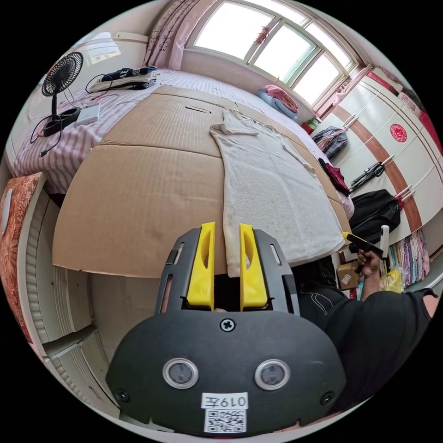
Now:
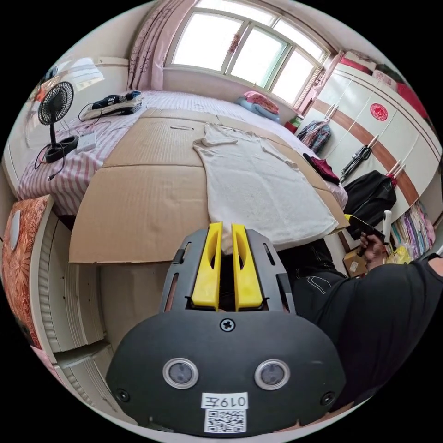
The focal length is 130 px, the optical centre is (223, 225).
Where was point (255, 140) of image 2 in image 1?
[276, 135]
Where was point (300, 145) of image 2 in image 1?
[315, 149]
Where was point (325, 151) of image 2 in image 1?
[338, 158]
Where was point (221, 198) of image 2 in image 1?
[240, 200]
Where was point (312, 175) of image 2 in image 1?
[326, 183]
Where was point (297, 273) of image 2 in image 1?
[302, 288]
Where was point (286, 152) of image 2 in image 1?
[304, 154]
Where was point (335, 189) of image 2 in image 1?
[345, 201]
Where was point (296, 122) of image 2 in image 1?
[312, 124]
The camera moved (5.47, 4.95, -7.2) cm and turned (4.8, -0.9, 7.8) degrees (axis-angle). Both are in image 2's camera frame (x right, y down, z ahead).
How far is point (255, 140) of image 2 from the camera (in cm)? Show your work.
In image 1: (276, 135)
Lens distortion: too large to triangulate
Depth by eye ≈ 96.3 cm
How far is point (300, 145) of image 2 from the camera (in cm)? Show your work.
In image 1: (315, 149)
Lens distortion: too large to triangulate
Depth by eye ≈ 183.4 cm
